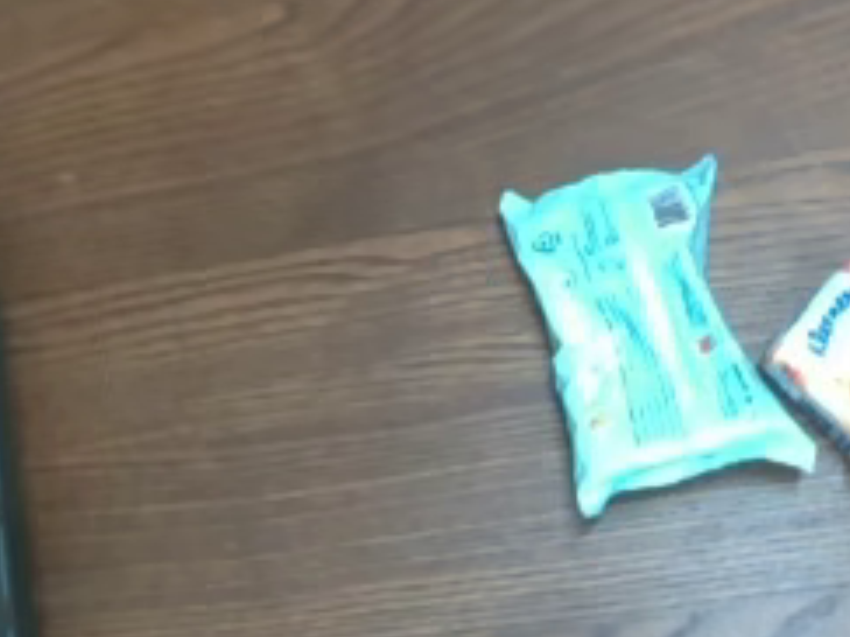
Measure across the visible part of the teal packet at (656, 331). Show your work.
True size ≈ 12.0 cm
Opposite edges: (614, 172), (695, 473)
Apparent size = sqrt((695 - 614)^2 + (473 - 172)^2) = 312 px
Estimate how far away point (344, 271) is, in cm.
46.2
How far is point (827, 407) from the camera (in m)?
0.388
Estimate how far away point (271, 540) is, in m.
0.427
